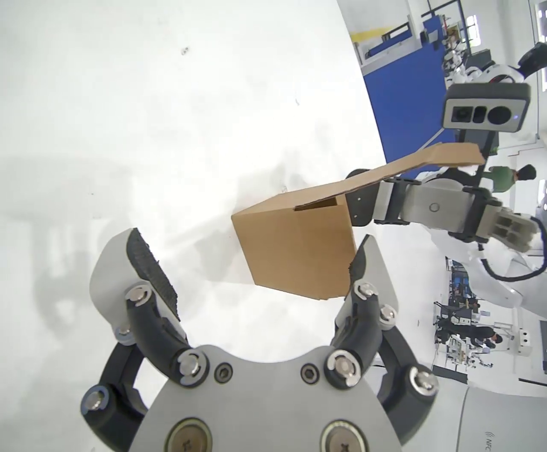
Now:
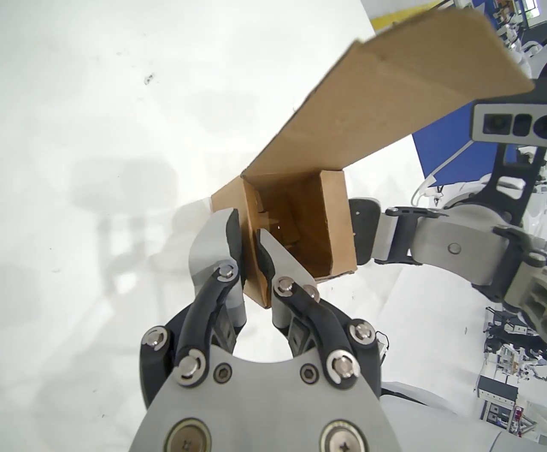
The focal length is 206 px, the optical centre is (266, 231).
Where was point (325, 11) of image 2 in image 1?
[317, 22]
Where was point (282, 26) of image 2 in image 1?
[286, 28]
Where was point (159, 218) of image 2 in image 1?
[192, 178]
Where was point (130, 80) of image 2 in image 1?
[170, 48]
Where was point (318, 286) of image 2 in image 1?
hidden
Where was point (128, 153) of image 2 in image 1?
[167, 114]
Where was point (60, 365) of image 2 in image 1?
[95, 317]
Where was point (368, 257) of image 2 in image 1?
[369, 219]
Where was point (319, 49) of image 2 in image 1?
[313, 53]
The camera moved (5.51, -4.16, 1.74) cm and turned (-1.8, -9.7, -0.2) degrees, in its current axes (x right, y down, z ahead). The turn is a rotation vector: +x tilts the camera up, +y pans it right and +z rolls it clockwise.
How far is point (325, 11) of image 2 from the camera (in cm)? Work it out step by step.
Same point in image 1: (317, 22)
Lens distortion: too large to triangulate
Depth ≈ 28.0 cm
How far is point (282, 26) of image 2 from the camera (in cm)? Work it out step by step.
Same point in image 1: (286, 28)
Lens distortion: too large to triangulate
Depth ≈ 23.8 cm
